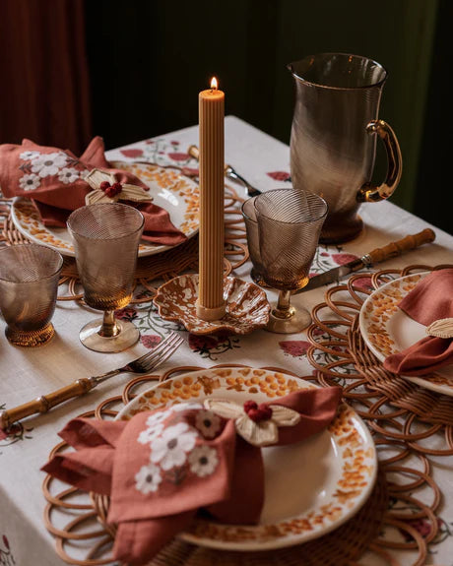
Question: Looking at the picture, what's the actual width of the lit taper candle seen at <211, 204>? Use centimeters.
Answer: approx. 2.3 cm

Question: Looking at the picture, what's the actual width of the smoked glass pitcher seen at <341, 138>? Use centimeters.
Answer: approx. 12.8 cm

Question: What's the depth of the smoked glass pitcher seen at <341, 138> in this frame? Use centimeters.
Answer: approx. 139.5 cm

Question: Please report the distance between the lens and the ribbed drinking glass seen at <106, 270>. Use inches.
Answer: approx. 46.6 in

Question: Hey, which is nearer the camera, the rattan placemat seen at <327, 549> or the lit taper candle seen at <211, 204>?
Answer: the rattan placemat

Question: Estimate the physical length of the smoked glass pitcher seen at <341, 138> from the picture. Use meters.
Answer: approx. 0.233 m

